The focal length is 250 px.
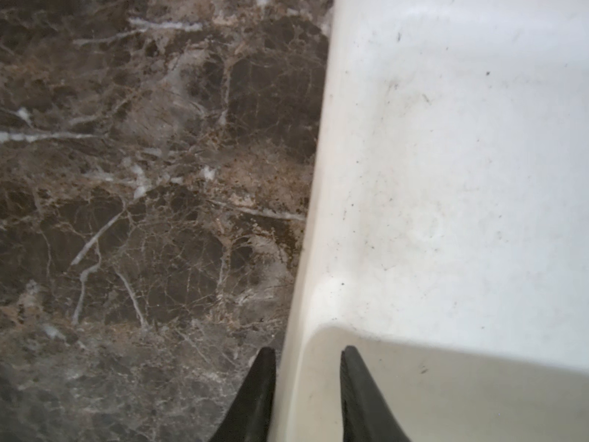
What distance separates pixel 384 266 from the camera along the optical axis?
0.460 ft

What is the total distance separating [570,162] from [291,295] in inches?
6.70

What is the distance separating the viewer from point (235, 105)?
15.5 cm

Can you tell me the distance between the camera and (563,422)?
0.128 metres

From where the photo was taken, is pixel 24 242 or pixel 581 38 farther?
pixel 24 242

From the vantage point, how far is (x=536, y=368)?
129 mm

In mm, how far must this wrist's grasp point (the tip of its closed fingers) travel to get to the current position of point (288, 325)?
55

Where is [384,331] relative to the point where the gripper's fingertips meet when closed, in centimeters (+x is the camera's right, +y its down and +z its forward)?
(4.8, 0.8, 4.5)

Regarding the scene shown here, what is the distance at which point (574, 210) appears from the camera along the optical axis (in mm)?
127

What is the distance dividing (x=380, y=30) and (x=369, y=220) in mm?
105

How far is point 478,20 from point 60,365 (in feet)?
1.027

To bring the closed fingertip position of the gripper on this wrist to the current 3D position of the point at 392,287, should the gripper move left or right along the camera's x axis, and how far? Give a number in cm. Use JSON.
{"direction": "right", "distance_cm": 5.2}

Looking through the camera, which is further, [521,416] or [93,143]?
[93,143]

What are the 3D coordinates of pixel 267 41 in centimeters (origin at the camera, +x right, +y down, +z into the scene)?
(-1.6, -10.4, 15.4)

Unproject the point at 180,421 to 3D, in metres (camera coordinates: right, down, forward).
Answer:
(-0.068, 0.113, 0.153)

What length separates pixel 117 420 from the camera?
0.157m

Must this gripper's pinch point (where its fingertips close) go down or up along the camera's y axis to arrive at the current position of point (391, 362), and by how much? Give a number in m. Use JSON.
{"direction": "down", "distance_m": 0.025}

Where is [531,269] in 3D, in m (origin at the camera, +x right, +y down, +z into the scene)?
(0.130, 0.025, 0.129)

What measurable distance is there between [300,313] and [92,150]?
0.160 metres

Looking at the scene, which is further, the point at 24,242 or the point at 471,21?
the point at 24,242

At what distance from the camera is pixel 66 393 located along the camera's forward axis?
161mm

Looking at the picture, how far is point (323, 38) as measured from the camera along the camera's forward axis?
0.493 ft

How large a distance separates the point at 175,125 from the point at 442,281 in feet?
0.592

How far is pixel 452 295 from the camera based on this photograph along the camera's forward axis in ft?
0.440

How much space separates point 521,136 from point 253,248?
16.3cm
